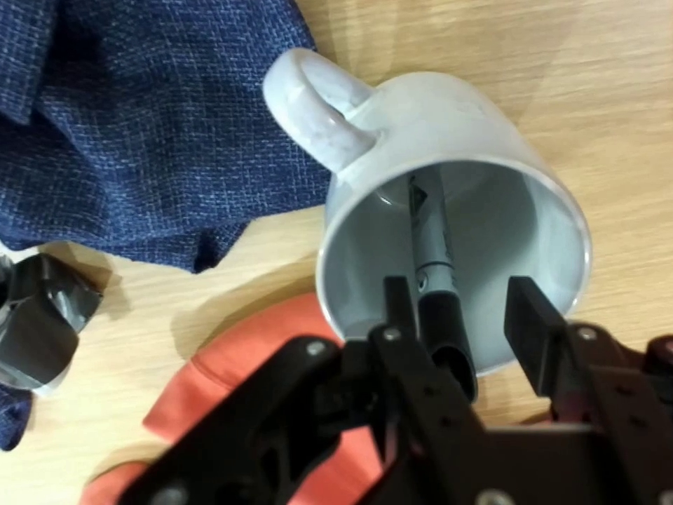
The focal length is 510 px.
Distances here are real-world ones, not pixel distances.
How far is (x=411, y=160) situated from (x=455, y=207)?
0.12 m

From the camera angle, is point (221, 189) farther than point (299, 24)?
Yes

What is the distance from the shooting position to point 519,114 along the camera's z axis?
0.26 meters

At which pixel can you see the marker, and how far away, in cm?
(434, 269), 19.9 cm

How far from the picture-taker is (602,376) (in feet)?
0.32

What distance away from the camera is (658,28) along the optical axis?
0.769 ft

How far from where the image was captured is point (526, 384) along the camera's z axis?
35.6 centimetres

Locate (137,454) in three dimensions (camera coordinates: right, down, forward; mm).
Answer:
(-154, 157, 408)

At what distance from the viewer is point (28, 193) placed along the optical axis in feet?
0.84

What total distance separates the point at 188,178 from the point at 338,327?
0.13m

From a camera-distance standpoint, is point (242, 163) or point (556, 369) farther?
point (242, 163)

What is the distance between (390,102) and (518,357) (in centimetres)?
11.1

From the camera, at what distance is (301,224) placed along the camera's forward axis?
11.75 inches

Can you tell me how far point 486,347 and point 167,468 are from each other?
0.447 ft

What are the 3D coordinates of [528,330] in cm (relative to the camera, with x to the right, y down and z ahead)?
(5.4, 2.2, 14.1)

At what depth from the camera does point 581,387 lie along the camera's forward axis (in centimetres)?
9.8

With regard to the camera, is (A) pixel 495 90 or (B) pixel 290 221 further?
(B) pixel 290 221

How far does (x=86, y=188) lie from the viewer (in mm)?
273
